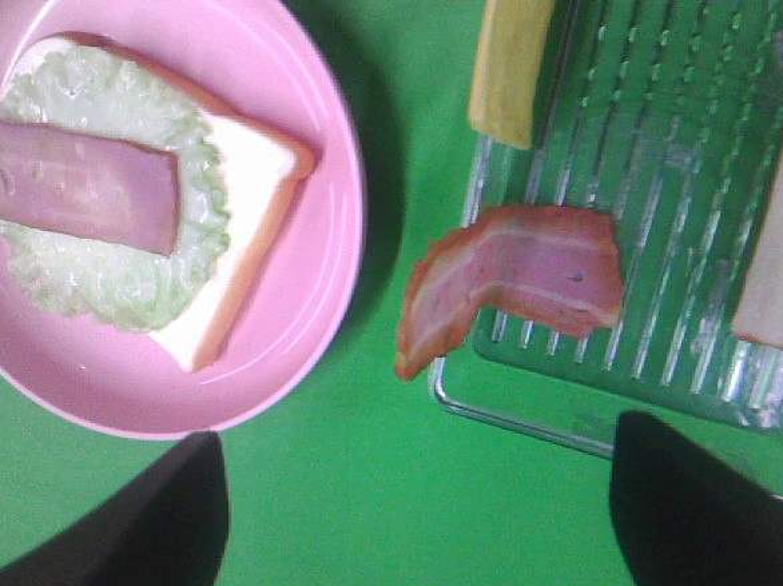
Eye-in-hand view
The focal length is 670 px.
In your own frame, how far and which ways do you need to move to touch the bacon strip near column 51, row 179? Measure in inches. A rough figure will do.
left: 6 inches; up: 1 inch; forward: 7 inches
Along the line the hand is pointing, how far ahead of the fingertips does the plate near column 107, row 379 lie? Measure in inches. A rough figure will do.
7 inches
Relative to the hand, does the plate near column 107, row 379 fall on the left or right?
left
